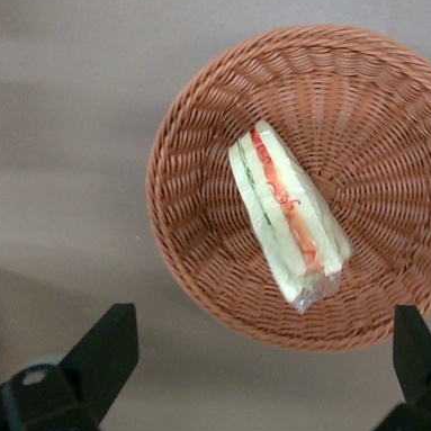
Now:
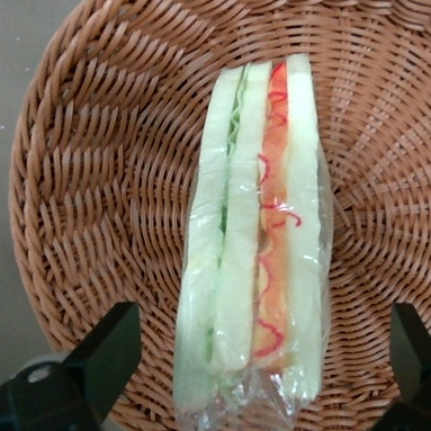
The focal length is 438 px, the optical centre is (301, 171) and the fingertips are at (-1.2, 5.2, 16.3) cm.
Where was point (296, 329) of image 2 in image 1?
[318, 245]
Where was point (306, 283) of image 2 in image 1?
[314, 225]
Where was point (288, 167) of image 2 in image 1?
[282, 180]
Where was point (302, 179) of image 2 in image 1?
[291, 182]
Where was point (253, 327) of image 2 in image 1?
[302, 254]
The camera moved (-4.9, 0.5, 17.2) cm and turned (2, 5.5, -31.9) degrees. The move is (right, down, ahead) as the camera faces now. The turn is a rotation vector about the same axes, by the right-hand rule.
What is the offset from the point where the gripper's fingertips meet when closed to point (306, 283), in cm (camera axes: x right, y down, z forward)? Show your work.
Match in image 1: (314, 225)
Lens distortion: small
Without the rotation = (314, 225) rotated by (-2, -5.5, 31.9) degrees = (239, 227)
Disparity in x = 239 - 306 = -67 px
Pixels from centre = 239 - 301 = -62 px
Depth = (focal length × move right - pixels from centre × move ahead) / disparity = (438 × (-4.9) - (-62) × 17.2) / (-67) = (-2146.2 - (-1066.4)) / (-67) = -1079.8 / (-67) = 16.1 cm
Right of the camera = (x - centre x) × depth / focal length = (306 - 301) × 16.1 / 438 = 0.2 cm
Down from the camera = (y - centre y) × depth / focal length = (283 - 171) × 16.1 / 438 = 4.1 cm
Offset = (right, down, depth) - fingertips = (0.2, 4.1, 16.1) - (-1.2, 5.2, 16.3) = (1.4, -1.1, -0.2) cm
Between the fingers? maybe
